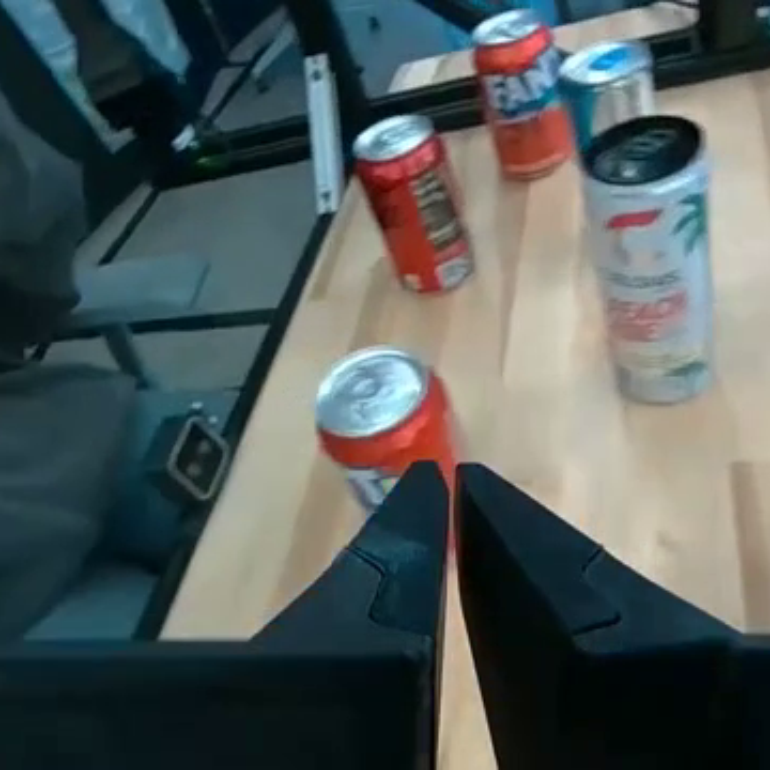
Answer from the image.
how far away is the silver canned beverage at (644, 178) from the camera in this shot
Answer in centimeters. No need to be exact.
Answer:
The camera is 31 centimeters from the silver canned beverage at (644, 178).
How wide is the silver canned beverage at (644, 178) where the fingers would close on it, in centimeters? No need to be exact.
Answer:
5 centimeters
